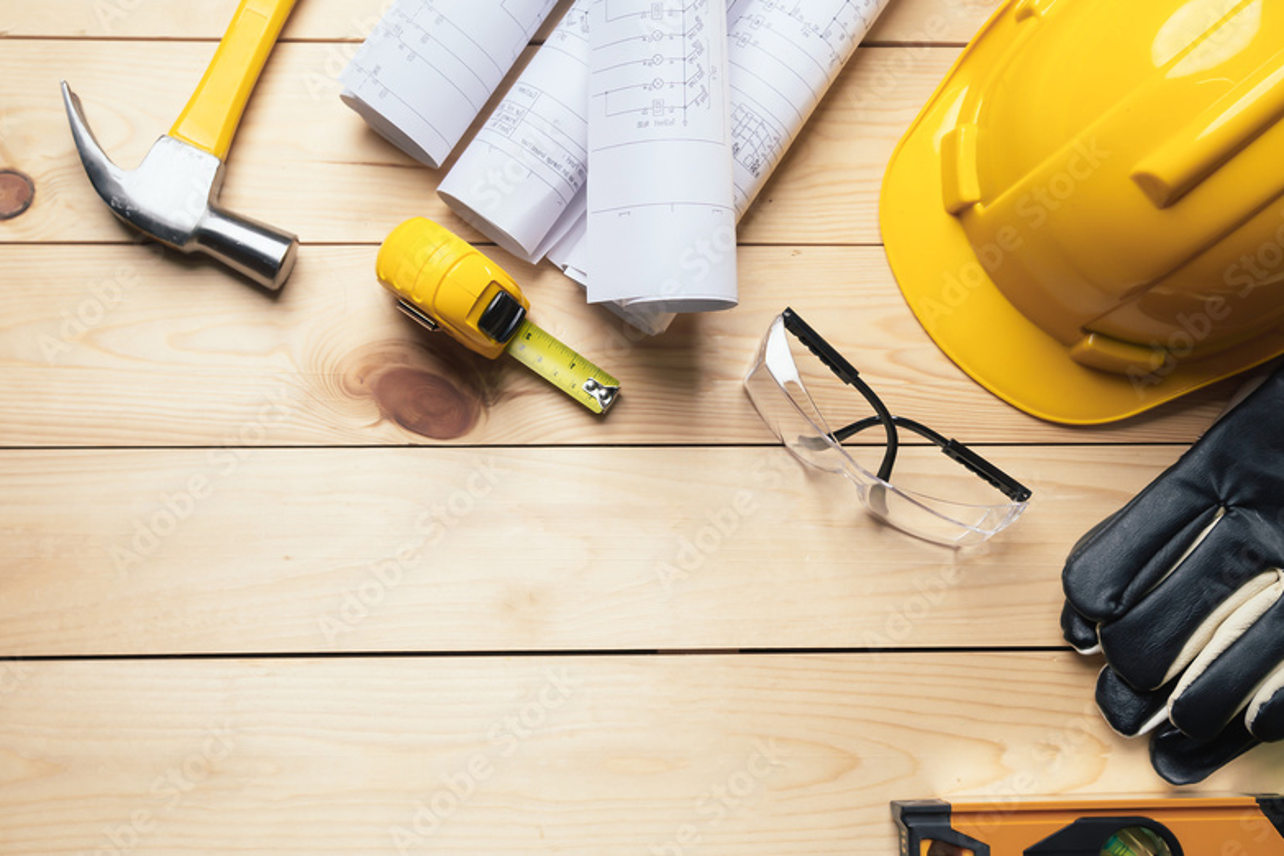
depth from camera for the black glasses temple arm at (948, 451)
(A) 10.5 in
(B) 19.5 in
(B)
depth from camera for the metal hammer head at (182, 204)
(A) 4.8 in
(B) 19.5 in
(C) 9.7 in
(B)
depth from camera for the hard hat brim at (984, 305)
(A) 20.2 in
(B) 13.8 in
(A)
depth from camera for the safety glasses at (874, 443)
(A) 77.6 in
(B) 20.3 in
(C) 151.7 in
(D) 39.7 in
(B)
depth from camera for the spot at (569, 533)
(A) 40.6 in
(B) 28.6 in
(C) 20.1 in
(C)
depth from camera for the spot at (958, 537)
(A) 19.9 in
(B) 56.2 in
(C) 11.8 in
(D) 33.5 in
(A)
